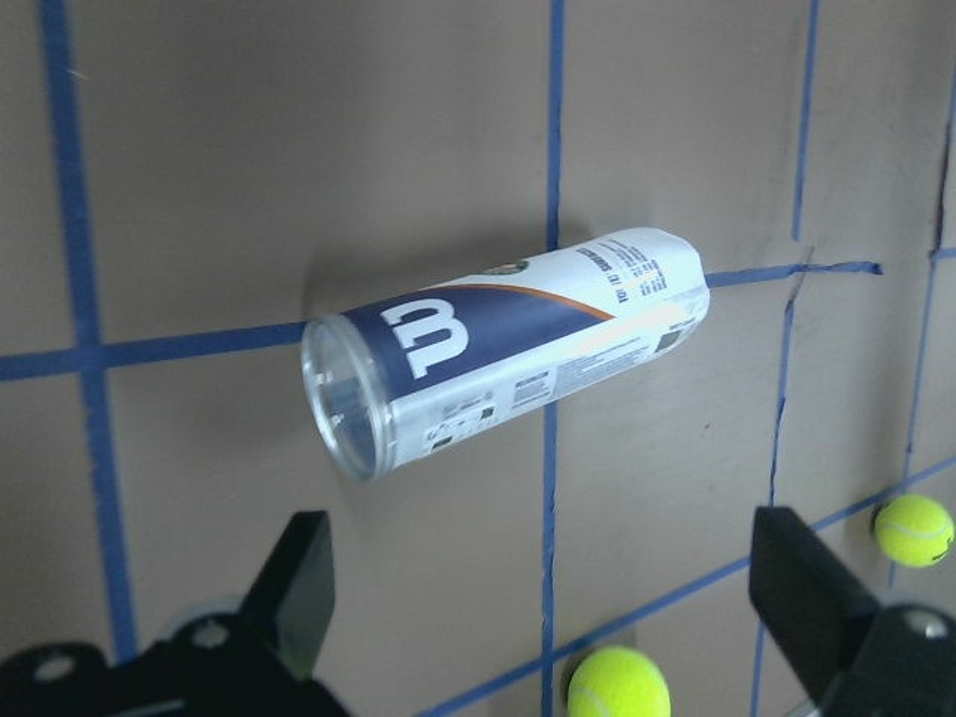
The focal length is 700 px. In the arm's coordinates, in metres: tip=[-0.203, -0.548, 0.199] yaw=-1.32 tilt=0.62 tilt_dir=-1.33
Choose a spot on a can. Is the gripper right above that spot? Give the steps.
Can: pixel (416, 372)
Spot straight below the gripper: (270, 368)
Gap right in the image ≈ 0.037 m
Gap up in the image ≈ 0.005 m
Image right, in the arm's axes = (cos(yaw), sin(yaw)) = (cos(-1.32), sin(-1.32)) = (0.248, -0.969)
Image up, in the arm's axes = (-sin(yaw), cos(yaw)) = (0.969, 0.248)
Move = gap right × image right + gap up × image up = 0.037 × (0.248, -0.969) + 0.005 × (0.969, 0.248) = (0.014, -0.035) m
Target = tip + move = (-0.203, -0.548) + (0.014, -0.035) = (-0.189, -0.583) m
Length of the move = √(0.014² + (-0.035)²) = 0.038 m
Lined up (within 0.02 m)? 0.038 ≥ 0.02, so no
